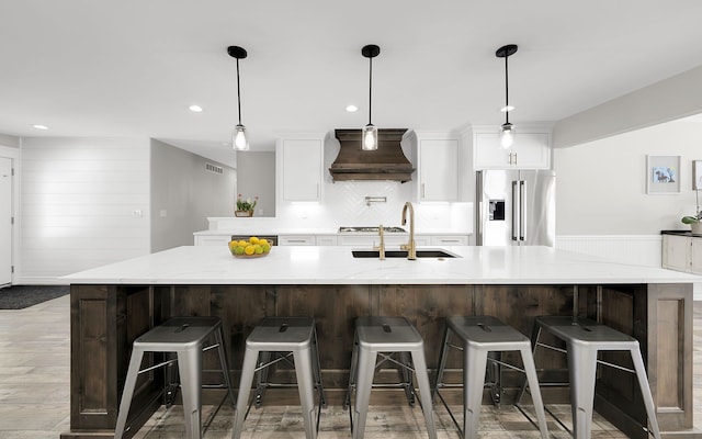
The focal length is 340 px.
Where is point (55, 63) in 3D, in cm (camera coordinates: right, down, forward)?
(-223, -118, 256)

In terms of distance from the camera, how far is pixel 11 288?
16.4 ft

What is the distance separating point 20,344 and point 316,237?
2998mm

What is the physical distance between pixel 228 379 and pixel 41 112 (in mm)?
4036

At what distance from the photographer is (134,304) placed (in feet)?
5.97

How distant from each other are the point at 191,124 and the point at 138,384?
11.1ft

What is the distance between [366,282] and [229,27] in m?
1.72

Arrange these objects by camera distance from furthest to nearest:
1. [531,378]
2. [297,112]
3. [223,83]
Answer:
[297,112] → [223,83] → [531,378]

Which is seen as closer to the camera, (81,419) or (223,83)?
(81,419)

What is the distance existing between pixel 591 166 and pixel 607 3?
3.41 m

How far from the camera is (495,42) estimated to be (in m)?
2.23

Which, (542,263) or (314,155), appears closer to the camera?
(542,263)

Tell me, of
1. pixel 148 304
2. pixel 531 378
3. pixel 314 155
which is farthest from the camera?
pixel 314 155

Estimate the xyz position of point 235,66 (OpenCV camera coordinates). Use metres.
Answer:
(-0.89, -1.18, 2.62)

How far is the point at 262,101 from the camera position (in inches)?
135

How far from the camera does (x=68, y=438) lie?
5.52ft

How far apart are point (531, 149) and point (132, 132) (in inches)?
212

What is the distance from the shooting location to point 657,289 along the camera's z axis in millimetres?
1715

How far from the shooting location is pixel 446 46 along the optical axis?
229 centimetres

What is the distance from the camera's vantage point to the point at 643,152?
4648 millimetres

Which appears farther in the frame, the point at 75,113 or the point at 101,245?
the point at 101,245

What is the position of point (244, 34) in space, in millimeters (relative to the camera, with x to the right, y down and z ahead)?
(-671, -1159, 2135)

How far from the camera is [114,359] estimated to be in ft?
5.53
